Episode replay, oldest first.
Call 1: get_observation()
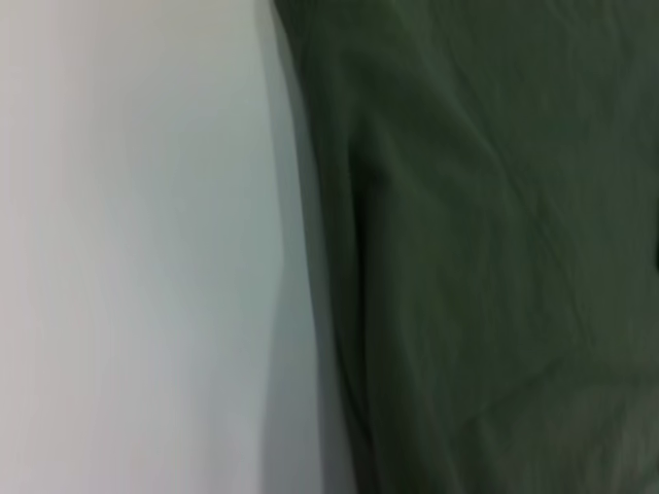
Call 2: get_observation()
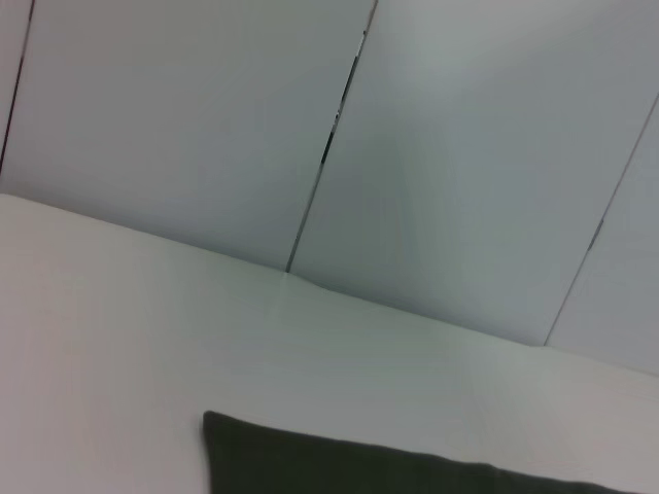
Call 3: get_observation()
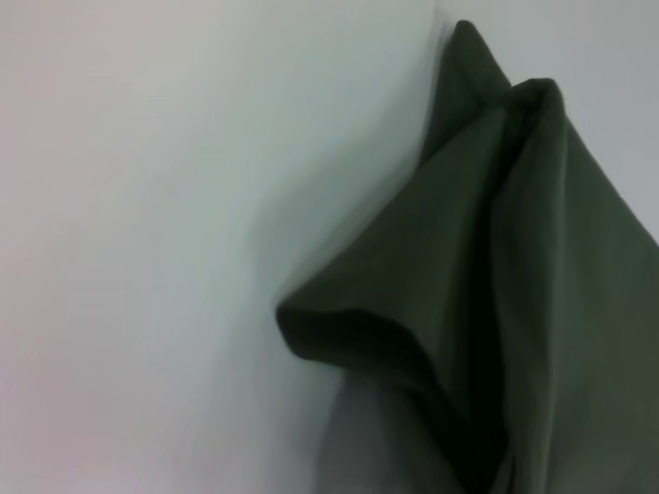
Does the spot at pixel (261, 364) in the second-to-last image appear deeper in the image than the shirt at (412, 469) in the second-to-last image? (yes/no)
Yes
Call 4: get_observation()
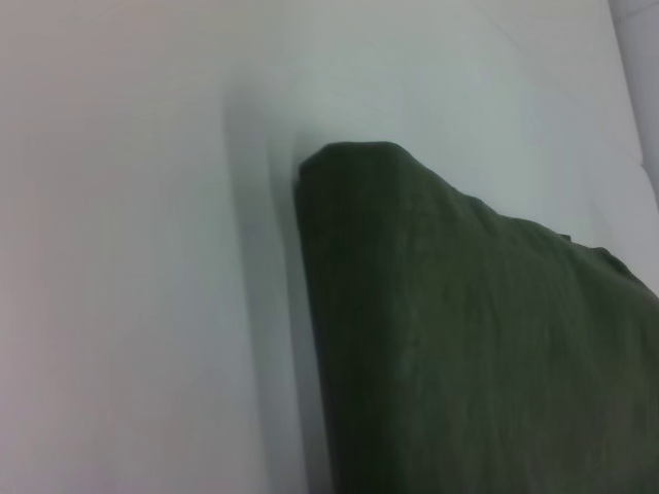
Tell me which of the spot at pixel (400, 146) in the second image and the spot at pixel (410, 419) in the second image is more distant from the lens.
spot at pixel (400, 146) in the second image
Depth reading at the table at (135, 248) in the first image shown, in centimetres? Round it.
17
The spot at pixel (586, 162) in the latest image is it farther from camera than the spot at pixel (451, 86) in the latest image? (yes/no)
Yes
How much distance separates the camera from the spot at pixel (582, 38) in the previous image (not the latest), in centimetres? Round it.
36
